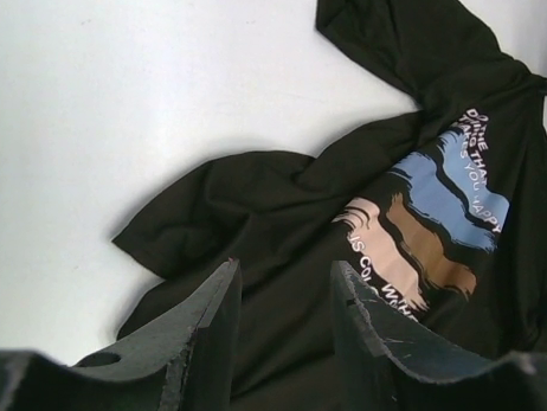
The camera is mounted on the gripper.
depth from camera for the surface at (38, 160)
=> The image puts the surface at (38, 160) at a depth of 340 mm.
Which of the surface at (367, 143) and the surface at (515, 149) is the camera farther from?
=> In this photo, of the surface at (367, 143) and the surface at (515, 149), the more distant one is the surface at (515, 149).
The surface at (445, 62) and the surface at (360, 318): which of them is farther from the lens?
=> Between the surface at (445, 62) and the surface at (360, 318), the greater distance from the camera belongs to the surface at (445, 62).
